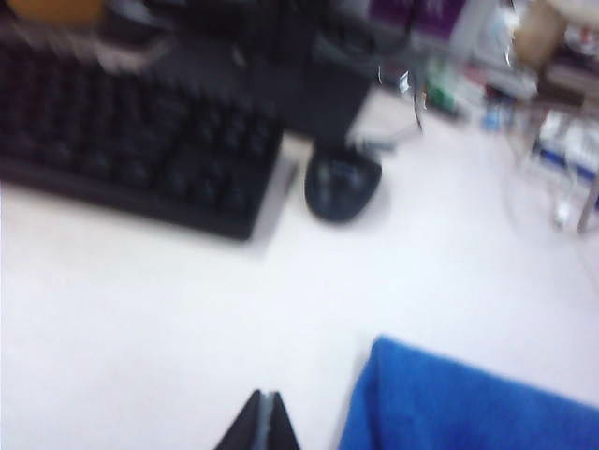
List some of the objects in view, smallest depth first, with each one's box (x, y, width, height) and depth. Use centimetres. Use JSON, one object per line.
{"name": "blue cloth", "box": [340, 338, 259, 112], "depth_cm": 21.3}
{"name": "black keyboard", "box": [0, 44, 283, 195], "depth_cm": 28.5}
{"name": "black computer mouse", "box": [305, 143, 77, 80], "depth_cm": 32.6}
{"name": "black monitor stand", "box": [152, 0, 219, 140], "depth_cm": 51.8}

